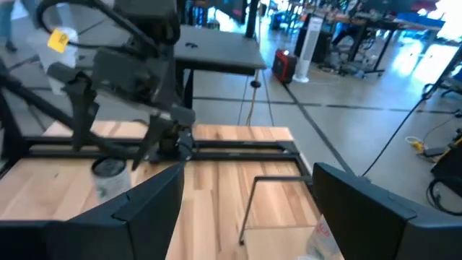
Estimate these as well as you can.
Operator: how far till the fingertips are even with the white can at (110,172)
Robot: The axial distance from the jaws to the white can at (110,172) is 0.230 m.
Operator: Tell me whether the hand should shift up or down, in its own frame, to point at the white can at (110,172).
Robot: In the gripper's frame, pointing straight at the white can at (110,172) requires the gripper to move down.
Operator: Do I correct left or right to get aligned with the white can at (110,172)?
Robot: The lateral correction needed for the white can at (110,172) is to the left.
